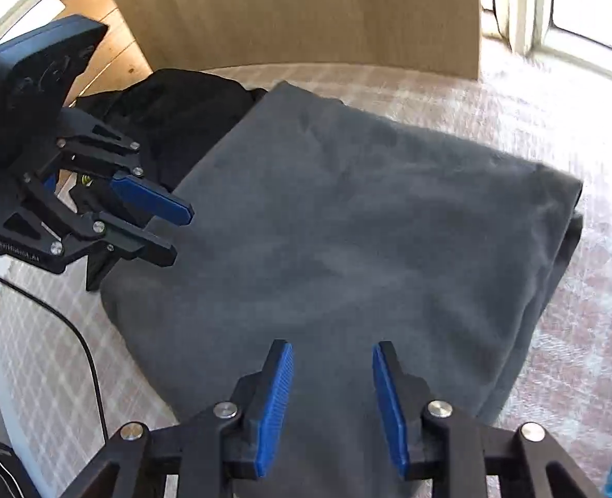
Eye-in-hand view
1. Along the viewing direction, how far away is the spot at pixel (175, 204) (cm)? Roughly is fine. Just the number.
18
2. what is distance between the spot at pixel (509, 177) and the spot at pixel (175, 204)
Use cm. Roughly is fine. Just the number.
20
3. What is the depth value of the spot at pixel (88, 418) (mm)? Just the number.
204
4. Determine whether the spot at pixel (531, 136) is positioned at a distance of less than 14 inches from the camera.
Yes.
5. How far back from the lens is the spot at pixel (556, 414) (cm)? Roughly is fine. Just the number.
11
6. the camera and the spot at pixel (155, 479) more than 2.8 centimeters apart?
Yes.
